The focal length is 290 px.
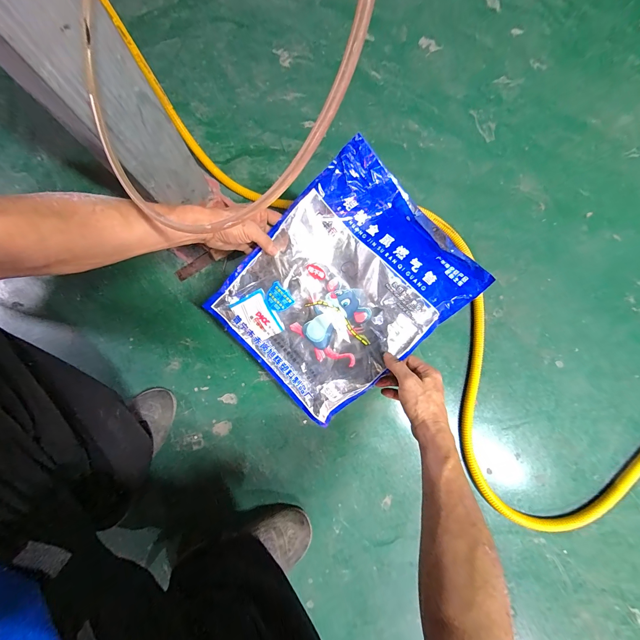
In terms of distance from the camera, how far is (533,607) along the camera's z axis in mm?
510

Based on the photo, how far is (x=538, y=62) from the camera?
718 mm

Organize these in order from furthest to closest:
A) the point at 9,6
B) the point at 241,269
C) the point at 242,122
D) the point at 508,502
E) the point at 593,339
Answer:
1. the point at 242,122
2. the point at 593,339
3. the point at 508,502
4. the point at 241,269
5. the point at 9,6

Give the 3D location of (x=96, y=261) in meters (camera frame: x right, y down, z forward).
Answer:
(-0.244, -0.064, 0.318)

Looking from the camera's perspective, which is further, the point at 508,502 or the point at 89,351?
the point at 89,351

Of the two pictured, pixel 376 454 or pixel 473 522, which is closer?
pixel 473 522

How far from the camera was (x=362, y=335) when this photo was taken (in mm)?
468

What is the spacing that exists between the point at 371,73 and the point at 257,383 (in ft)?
2.588

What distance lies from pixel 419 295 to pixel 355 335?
114 mm

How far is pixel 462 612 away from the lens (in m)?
0.216

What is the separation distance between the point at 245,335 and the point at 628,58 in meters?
1.137

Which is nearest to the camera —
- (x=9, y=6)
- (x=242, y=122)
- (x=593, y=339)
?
(x=9, y=6)

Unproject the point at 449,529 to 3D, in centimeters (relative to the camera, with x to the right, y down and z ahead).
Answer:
(11.9, 19.2, 26.6)

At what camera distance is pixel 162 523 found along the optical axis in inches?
21.14

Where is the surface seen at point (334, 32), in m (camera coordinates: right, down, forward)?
(0.036, -0.740, 0.749)

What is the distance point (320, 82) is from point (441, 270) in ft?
2.055

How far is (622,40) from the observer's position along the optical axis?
2.376ft

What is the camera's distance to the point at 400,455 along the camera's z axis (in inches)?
22.13

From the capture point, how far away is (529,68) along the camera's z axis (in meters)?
0.719

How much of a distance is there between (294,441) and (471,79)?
3.100 ft

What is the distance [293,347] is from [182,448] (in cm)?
31.1

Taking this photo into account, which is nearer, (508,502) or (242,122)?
(508,502)

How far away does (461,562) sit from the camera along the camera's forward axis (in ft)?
0.794
